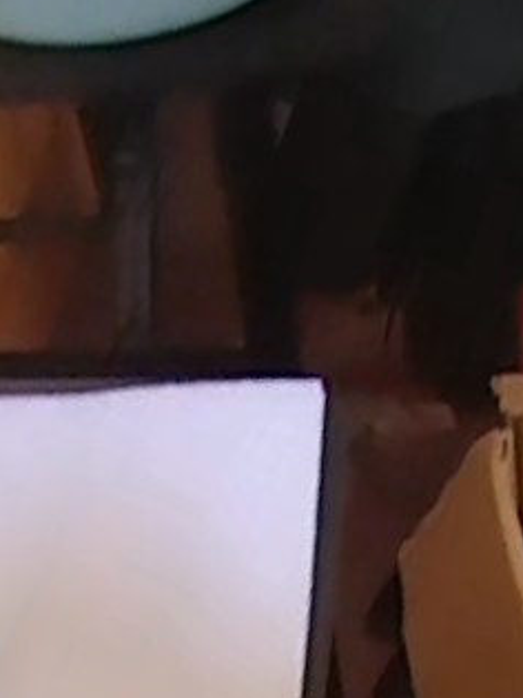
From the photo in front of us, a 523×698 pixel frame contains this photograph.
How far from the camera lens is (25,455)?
447 mm

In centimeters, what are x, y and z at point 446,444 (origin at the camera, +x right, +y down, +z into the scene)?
(20.0, 10.4, 145.4)

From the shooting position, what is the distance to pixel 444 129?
95.1 cm

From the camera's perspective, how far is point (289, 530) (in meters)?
0.419

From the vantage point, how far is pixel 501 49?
1011 mm

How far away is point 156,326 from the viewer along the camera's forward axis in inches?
33.98

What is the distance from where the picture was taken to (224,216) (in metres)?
0.798

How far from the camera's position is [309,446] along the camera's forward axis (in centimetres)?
43.7

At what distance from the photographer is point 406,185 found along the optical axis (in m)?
0.987

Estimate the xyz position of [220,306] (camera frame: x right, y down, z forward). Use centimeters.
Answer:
(-2.6, -2.6, 84.4)

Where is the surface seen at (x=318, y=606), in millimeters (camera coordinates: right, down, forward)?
(17, 78, 405)

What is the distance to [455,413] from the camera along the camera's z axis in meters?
1.406
